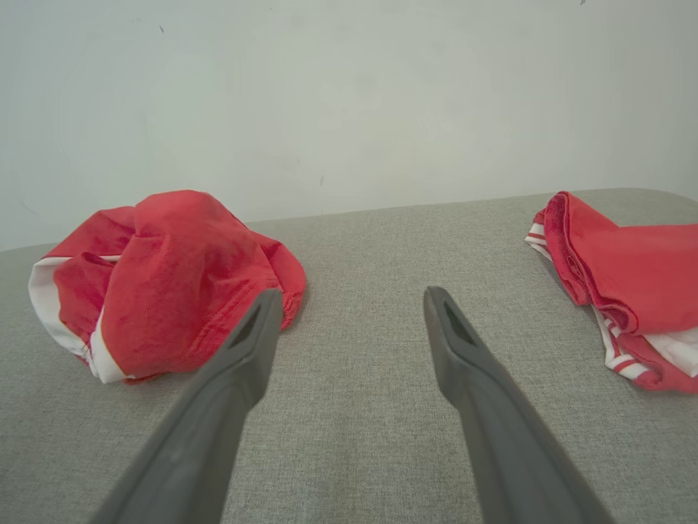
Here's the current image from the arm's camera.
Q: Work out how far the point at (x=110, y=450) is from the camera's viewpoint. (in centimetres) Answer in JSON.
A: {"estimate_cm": 20.0}
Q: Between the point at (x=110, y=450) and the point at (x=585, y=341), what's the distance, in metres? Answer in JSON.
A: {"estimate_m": 0.295}
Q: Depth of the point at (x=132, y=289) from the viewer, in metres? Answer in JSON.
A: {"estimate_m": 0.201}
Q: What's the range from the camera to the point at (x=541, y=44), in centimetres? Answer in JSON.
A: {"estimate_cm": 47.4}
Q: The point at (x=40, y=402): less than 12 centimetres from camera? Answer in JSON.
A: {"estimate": false}
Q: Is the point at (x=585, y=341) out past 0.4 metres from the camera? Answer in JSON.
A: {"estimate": false}
